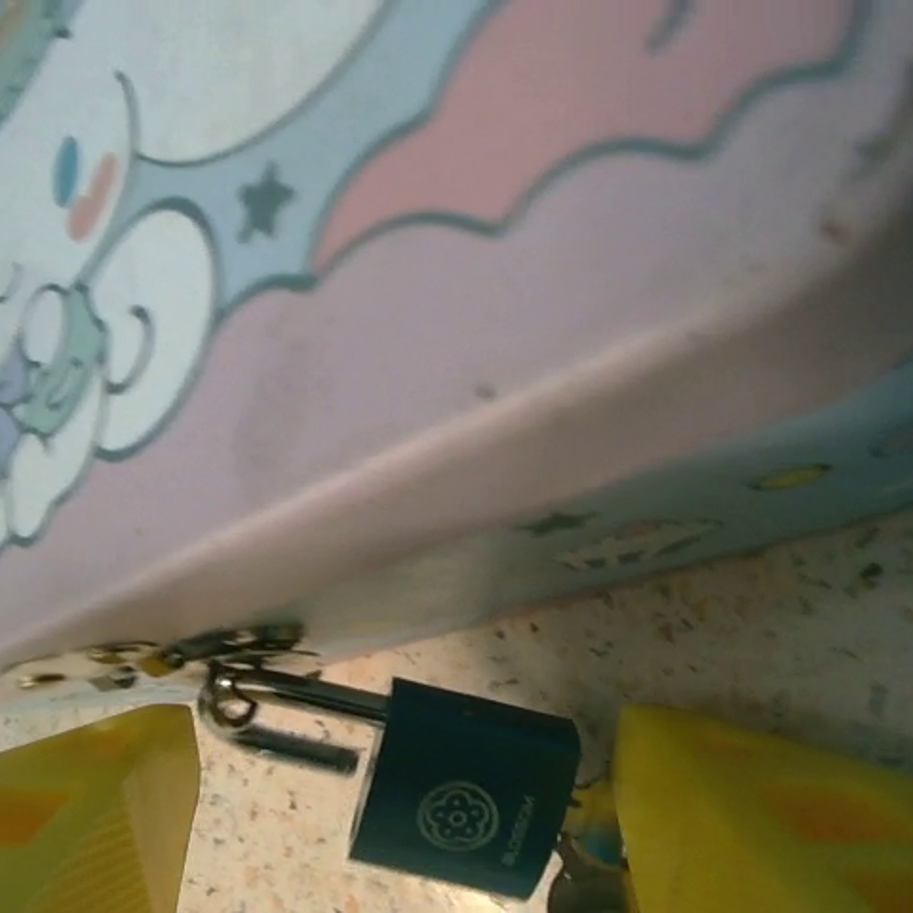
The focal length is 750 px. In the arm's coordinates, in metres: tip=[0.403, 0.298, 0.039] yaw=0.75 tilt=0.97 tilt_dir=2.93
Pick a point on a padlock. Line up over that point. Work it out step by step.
Padlock: at (472, 775)
Going straight down, the gripper lands at: (403, 740)
Gap right in the picture ≈ 0.010 m
Gap up in the picture ≈ -0.002 m
Picture right, in the arm's axes = (cos(yaw), sin(yaw)) = (cos(0.75), sin(0.75)) = (0.732, 0.682)
Picture up, in the arm's axes = (-sin(yaw), cos(yaw)) = (-0.682, 0.732)
Move = gap right × picture right + gap up × picture up = 0.010 × (0.732, 0.682) + (-0.002) × (-0.682, 0.732) = (0.009, 0.005) m
Goal = tip + move = (0.403, 0.298) + (0.009, 0.005) = (0.412, 0.303) m
Distance to move = √(0.009² + 0.005²) = 0.010 m
Lined up already (within 0.02 m)? 0.010 < 0.02, so yes
